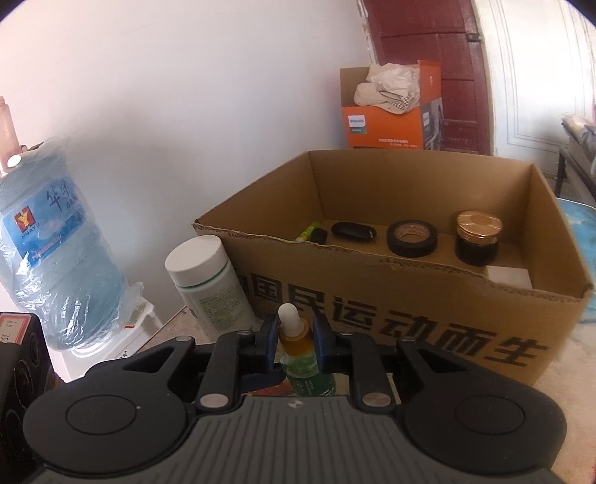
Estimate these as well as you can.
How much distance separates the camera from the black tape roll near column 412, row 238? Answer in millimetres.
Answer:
Roughly 316mm
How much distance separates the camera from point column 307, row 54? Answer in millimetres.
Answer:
Roughly 1102mm
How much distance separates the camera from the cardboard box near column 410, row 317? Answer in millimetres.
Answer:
Roughly 158mm
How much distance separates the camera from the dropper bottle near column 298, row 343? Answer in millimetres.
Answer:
Roughly 120mm
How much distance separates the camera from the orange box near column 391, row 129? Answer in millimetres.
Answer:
Roughly 1136mm
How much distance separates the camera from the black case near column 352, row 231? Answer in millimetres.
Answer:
Roughly 358mm
